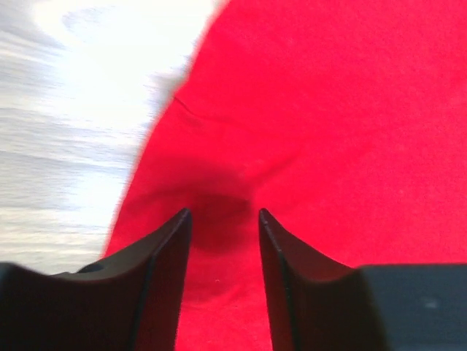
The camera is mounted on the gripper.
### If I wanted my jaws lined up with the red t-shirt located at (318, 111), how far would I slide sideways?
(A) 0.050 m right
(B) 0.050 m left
(A)

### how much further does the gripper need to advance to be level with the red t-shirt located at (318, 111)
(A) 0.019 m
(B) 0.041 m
(B)

